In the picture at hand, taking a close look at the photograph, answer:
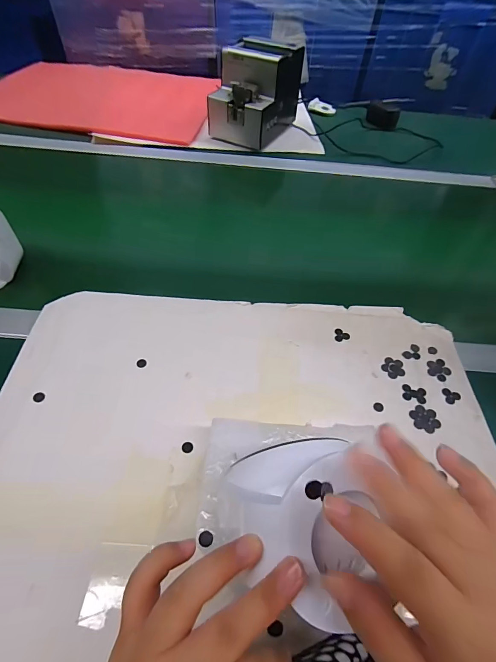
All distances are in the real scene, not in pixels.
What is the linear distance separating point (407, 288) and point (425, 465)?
977mm

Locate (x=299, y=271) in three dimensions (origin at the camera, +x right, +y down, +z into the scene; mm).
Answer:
(184, -213, 1222)

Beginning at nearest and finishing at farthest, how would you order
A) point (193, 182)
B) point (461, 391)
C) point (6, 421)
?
1. point (6, 421)
2. point (461, 391)
3. point (193, 182)

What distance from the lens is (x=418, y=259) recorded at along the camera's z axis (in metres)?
1.01

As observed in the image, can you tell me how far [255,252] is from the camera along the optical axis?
1233 millimetres

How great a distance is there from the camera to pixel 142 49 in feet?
2.99

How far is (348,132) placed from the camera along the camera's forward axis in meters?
0.76

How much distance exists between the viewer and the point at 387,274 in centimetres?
108.1

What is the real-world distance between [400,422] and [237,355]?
0.18 m

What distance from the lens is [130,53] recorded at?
3.011 ft

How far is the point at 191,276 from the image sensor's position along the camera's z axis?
1.20m

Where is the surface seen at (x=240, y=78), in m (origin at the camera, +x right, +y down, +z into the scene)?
(-0.016, -0.501, 0.678)

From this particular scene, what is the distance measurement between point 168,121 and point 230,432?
93.6cm

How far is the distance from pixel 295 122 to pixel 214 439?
2.565 ft

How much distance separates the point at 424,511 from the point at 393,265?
1029 mm

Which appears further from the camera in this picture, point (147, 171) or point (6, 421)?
point (147, 171)

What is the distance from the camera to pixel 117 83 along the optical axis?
899 mm

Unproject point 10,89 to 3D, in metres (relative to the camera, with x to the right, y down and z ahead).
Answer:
(-0.560, -0.568, 0.805)

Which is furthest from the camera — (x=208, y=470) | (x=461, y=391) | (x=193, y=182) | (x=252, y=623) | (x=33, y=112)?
(x=193, y=182)

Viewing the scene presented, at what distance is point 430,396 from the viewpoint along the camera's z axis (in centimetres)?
37.2

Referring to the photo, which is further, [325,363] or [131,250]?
[131,250]

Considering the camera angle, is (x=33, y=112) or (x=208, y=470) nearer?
(x=208, y=470)

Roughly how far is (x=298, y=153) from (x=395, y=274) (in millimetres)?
522
